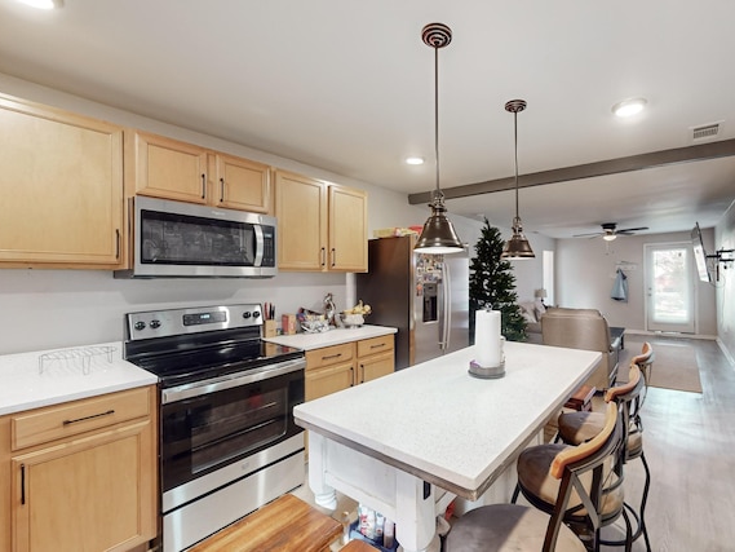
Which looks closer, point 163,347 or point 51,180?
point 51,180

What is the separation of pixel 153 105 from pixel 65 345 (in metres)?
1.49

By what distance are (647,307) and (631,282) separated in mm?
656

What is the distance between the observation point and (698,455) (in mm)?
2721

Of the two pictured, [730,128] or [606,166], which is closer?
[730,128]

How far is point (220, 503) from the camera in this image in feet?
6.86

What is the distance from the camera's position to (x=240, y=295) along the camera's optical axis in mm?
2964

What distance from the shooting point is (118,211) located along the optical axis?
6.87 ft

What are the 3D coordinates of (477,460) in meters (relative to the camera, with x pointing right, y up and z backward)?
(0.30, -0.50, -1.00)

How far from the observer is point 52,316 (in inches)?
84.6

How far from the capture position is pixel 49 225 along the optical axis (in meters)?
1.90

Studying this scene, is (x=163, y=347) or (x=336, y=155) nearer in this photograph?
(x=163, y=347)

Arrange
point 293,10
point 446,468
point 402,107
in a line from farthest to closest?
point 402,107 > point 293,10 > point 446,468

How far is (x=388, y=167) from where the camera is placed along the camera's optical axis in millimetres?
3514

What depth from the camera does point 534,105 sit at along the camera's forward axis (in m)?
2.22

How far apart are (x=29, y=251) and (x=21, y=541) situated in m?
1.23

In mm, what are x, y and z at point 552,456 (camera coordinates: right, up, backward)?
(779, -761, -1532)

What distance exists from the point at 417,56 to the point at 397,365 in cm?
255

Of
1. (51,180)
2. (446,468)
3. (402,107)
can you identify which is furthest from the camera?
(402,107)

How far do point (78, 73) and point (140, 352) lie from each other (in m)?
1.56

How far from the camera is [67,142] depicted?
1936 millimetres

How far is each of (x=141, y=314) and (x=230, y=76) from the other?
4.99ft

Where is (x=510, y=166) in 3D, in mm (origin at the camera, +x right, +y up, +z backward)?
(1348, 1028, -3429)
